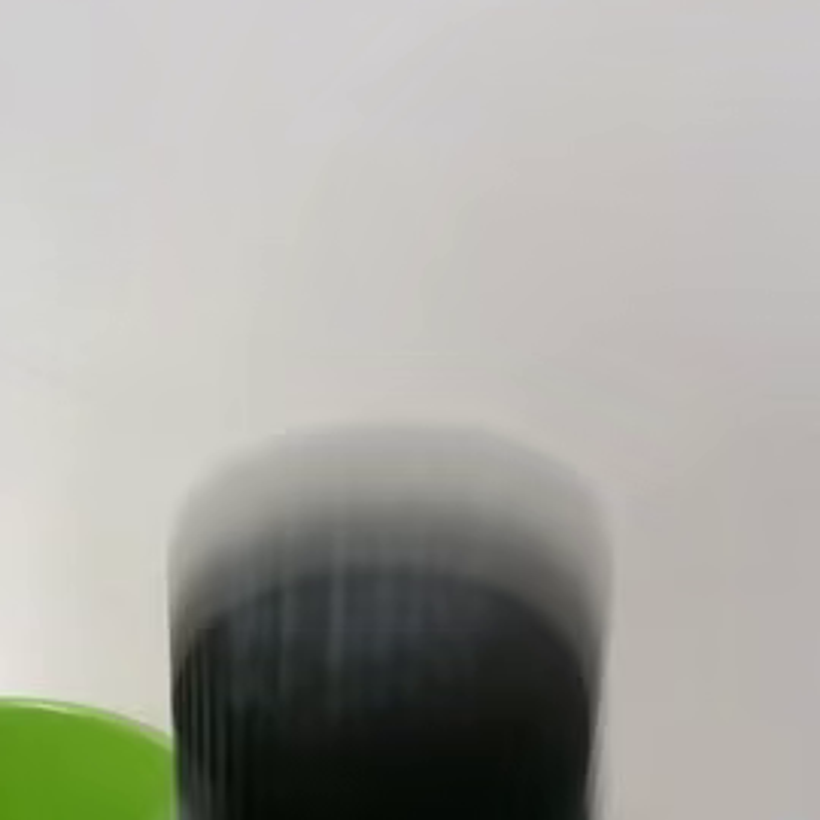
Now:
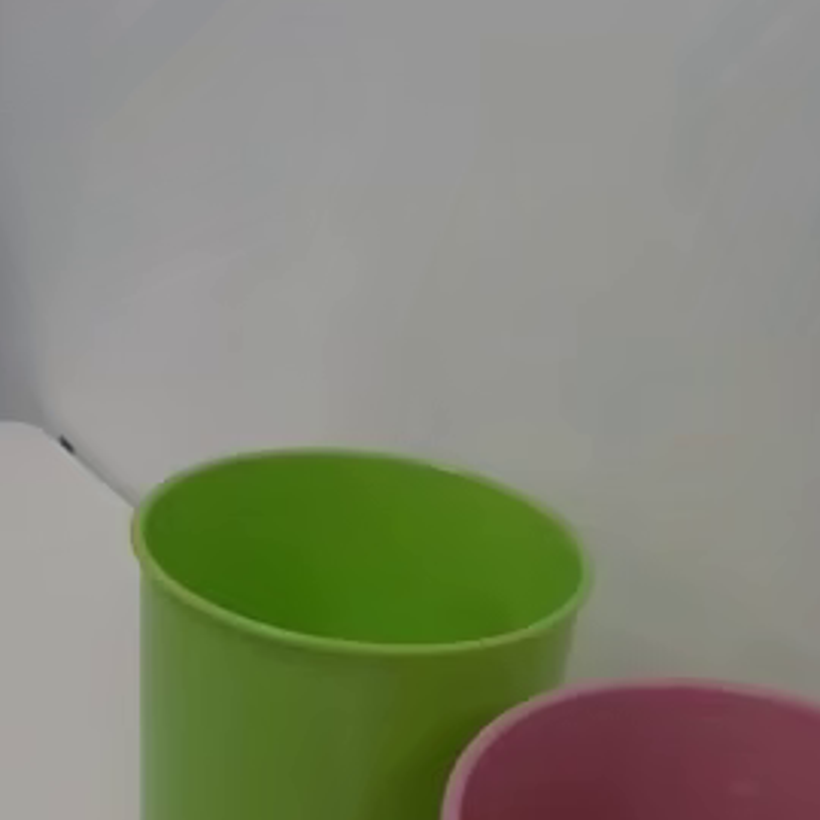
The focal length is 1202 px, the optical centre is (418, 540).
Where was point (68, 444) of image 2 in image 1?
out of view
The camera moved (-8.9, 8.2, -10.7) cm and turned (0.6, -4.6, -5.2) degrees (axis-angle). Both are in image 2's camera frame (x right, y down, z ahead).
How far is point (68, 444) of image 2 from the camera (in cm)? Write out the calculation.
Same point in image 1: out of view, so can't triangulate
Depth by eye ≈ 105.2 cm
